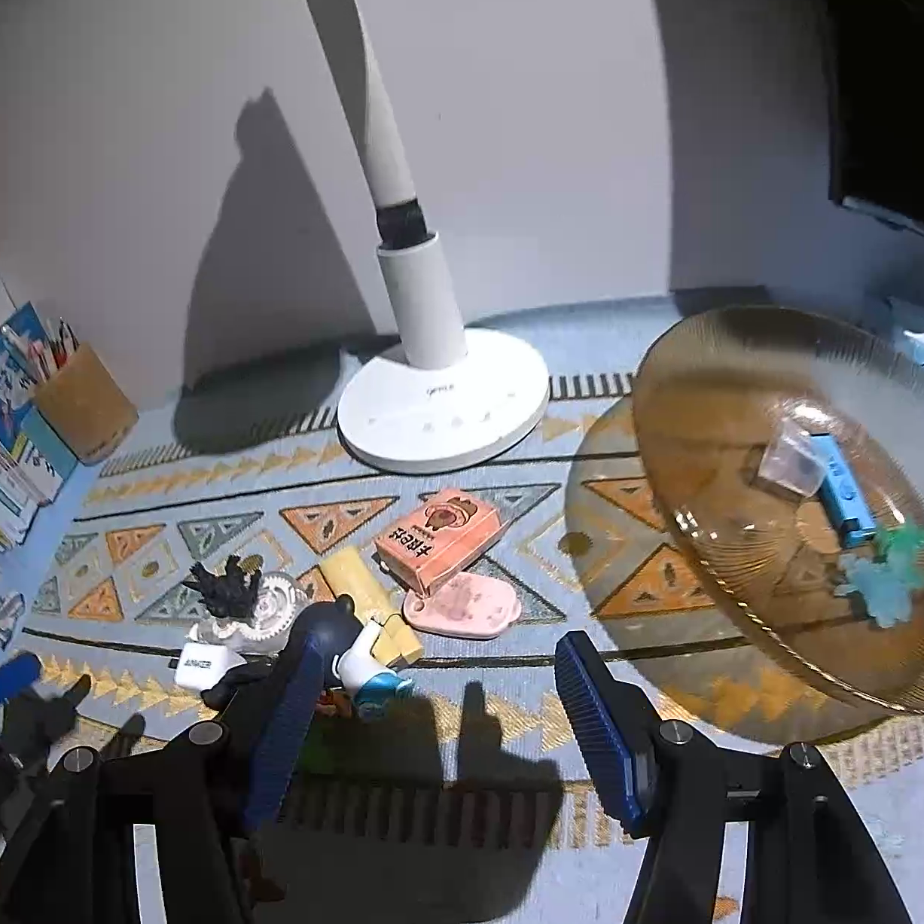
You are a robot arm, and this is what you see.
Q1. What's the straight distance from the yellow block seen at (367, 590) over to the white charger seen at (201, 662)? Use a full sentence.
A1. As the crow flies, the yellow block to the white charger is 0.097 meters.

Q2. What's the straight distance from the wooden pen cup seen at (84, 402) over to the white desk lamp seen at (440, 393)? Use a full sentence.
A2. As the crow flies, the wooden pen cup to the white desk lamp is 0.399 meters.

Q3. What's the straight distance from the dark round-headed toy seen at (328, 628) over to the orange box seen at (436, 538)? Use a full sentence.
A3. As the crow flies, the dark round-headed toy to the orange box is 0.068 meters.

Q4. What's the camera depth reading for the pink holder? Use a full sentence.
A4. The camera is separated from the pink holder by 0.221 meters.

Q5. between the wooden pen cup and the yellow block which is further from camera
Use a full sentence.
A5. Of the wooden pen cup and the yellow block, the one farther from the camera is the wooden pen cup.

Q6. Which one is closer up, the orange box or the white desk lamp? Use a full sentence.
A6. Between the orange box and the white desk lamp, the one closer to the camera is the orange box.

